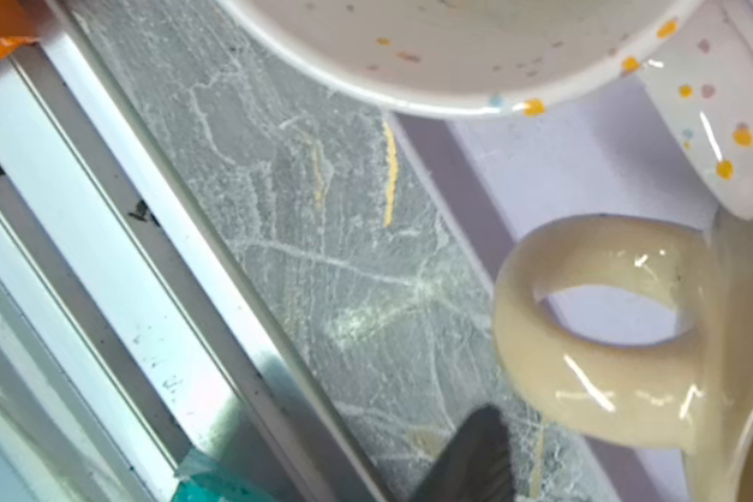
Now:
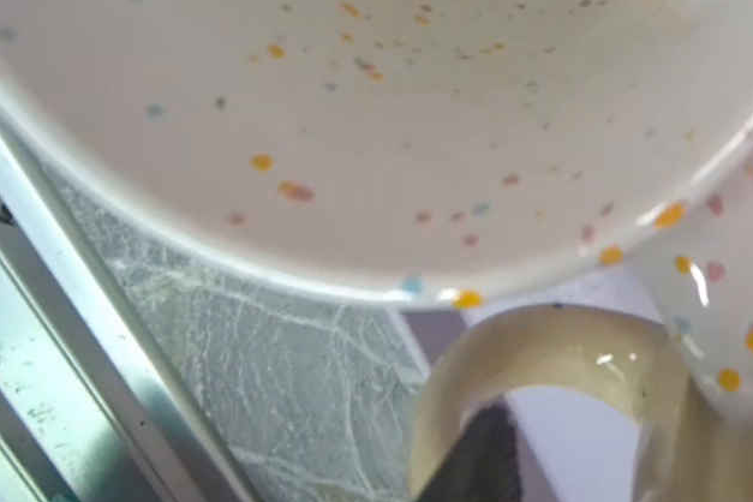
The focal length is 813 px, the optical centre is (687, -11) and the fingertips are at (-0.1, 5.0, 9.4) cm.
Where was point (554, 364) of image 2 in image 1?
[600, 264]
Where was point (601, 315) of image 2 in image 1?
[638, 221]
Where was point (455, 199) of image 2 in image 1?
[518, 58]
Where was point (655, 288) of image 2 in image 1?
[663, 108]
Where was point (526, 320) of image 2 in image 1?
[577, 227]
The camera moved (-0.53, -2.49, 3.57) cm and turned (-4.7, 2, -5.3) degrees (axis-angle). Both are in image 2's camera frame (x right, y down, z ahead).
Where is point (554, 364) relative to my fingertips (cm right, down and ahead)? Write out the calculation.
Same point in image 1: (600, 264)
Lens distortion: small
Corrected for the turn = (600, 264) rotated by (4.7, -2, 5.3) degrees = (552, 183)
Shift in y = 183 - 364 = -181 px
Pixels from centre = 183 - (-11) = 194 px
Depth = (focal length * move down - pixels from centre * move ahead) / shift = (813 * (-2.49) - 194 * 3.57) / (-181) = (-2024.37 - 692.58) / (-181) = -2716.95 / (-181) = 15.0 cm
Right of the camera ≈ -2.5 cm
Down from the camera ≈ 6.5 cm
From the fingertips = (right, down, depth) - fingertips = (-2.5, 6.5, 15.0) - (-0.1, 5.0, 9.4) = (-2.4, 1.5, 5.6) cm
Is that point where the fingertips would close? no
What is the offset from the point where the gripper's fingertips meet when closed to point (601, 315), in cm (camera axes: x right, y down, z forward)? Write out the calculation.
Same point in image 1: (638, 221)
Lens distortion: small
Corrected for the turn = (638, 221) rotated by (4.7, -2, 5.3) degrees = (593, 144)
Shift in y = 144 - 315 = -171 px
Pixels from centre = 144 - (-11) = 155 px
Depth = (focal length * move down - pixels from centre * move ahead) / shift = (813 * (-2.49) - 155 * 3.57) / (-171) = (-2024.37 - 553.35) / (-171) = -2577.72 / (-171) = 15.1 cm
Right of the camera ≈ -1.6 cm
Down from the camera ≈ 5.6 cm
From the fingertips = (right, down, depth) - fingertips = (-1.6, 5.6, 15.1) - (-0.1, 5.0, 9.4) = (-1.5, 0.6, 5.7) cm
Is that point where the fingertips would close? no
